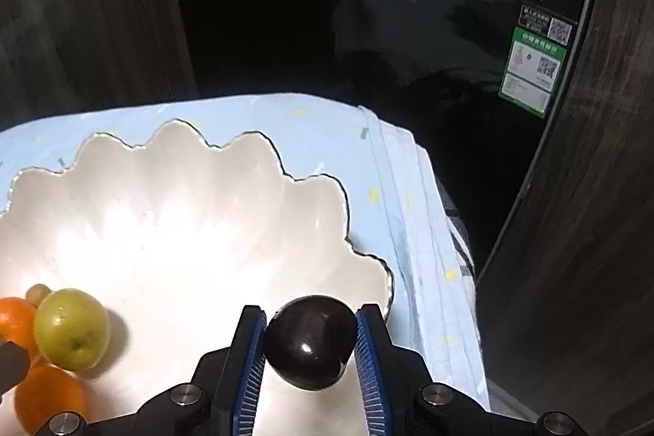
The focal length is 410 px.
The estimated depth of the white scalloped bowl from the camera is 26.7 cm.
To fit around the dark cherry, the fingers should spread 2.4 cm.
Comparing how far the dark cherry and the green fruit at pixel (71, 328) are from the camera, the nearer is the dark cherry.
